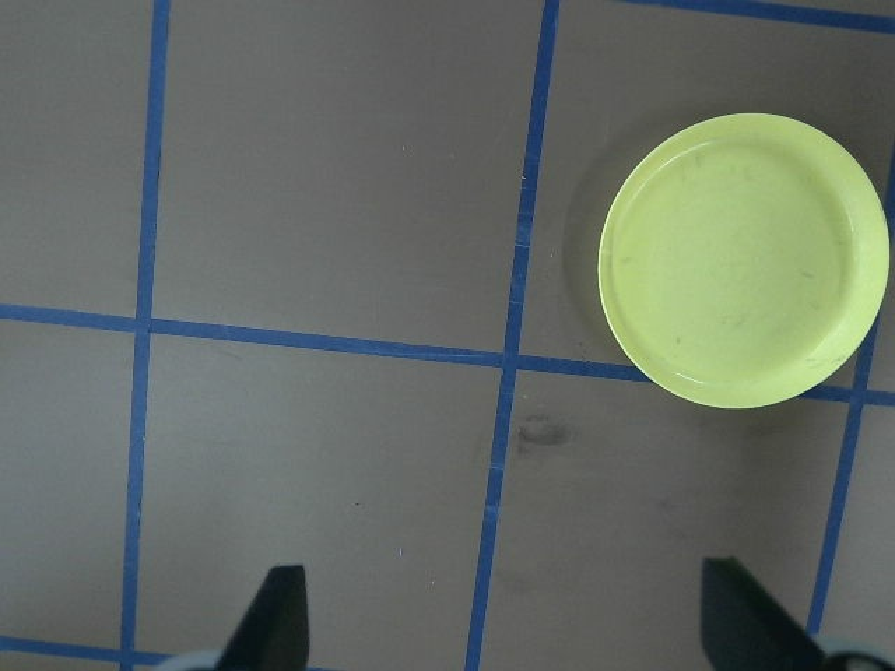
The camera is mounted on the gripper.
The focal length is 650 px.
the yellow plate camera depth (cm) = 42.1
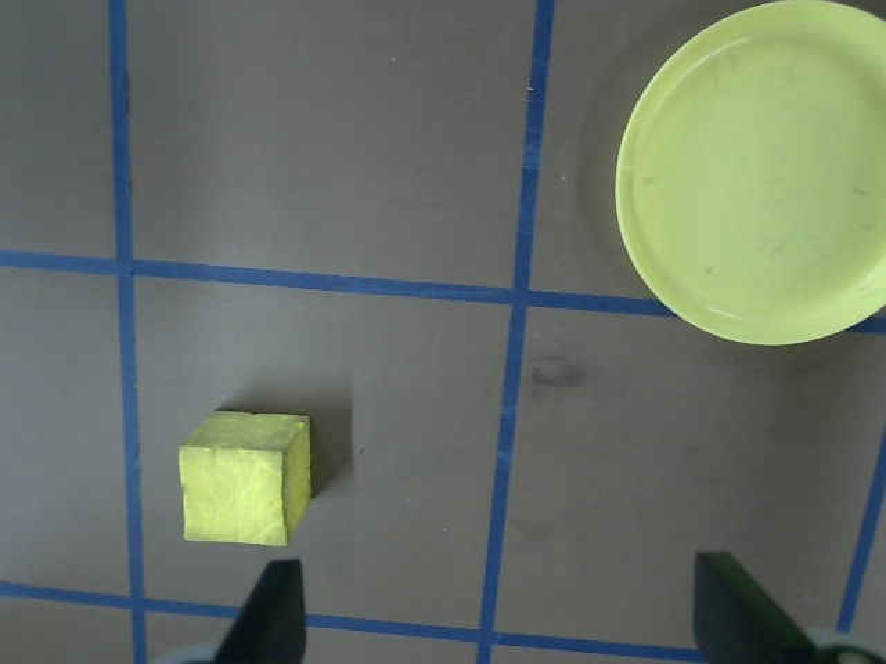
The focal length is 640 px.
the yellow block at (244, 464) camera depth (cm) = 35.6
